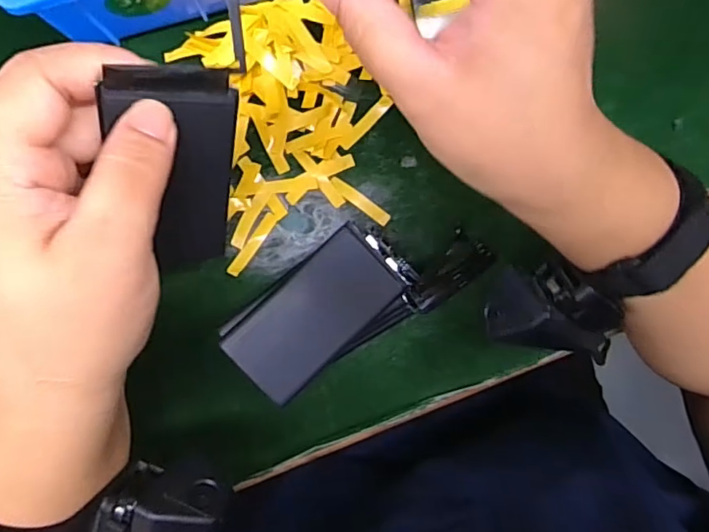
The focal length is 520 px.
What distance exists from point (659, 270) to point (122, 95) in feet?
0.679

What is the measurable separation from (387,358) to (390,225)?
75 mm

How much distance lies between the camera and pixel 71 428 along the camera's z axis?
0.177 m

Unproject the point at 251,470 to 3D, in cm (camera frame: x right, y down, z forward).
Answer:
(-5.5, 11.0, 28.5)

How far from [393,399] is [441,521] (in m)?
0.066

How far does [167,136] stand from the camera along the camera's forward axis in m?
0.179

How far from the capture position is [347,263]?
0.254 metres

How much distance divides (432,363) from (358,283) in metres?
0.073

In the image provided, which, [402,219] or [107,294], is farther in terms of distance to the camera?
[402,219]

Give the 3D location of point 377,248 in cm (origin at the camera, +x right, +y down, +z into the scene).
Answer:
(1.1, -0.9, 25.6)

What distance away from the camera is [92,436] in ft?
0.613

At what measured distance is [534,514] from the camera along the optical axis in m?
0.235

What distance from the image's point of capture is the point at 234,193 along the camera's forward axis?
0.937 ft

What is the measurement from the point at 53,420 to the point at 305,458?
14.6 cm

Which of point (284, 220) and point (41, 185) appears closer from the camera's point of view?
point (41, 185)

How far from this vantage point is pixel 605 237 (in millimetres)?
186

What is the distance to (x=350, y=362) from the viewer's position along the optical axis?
0.949 feet

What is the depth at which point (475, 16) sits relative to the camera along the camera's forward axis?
5.72 inches

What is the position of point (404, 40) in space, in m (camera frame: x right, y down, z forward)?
(0.016, -0.069, 0.159)

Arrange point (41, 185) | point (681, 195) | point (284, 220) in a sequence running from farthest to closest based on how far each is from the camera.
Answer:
point (284, 220) > point (681, 195) > point (41, 185)

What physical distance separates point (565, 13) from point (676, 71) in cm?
21.9

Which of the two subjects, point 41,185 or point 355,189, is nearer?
point 41,185

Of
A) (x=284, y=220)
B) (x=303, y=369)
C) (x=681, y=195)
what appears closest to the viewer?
(x=681, y=195)
